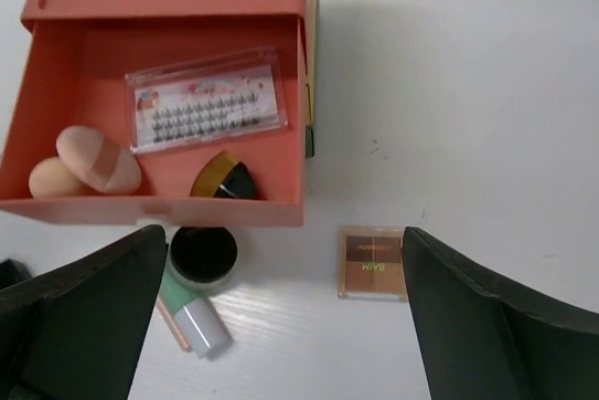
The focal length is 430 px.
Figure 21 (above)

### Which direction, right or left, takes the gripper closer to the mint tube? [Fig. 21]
left

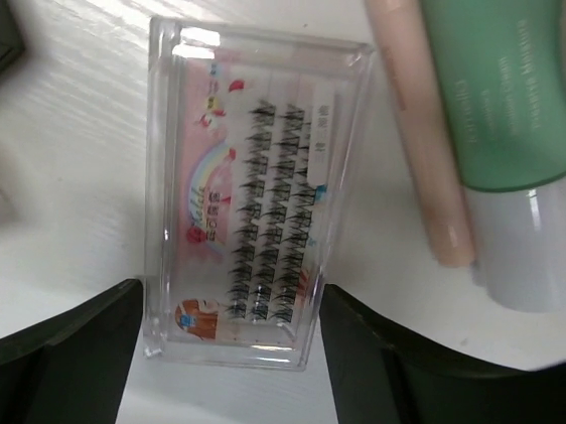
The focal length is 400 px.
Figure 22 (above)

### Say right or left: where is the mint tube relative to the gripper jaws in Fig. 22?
right

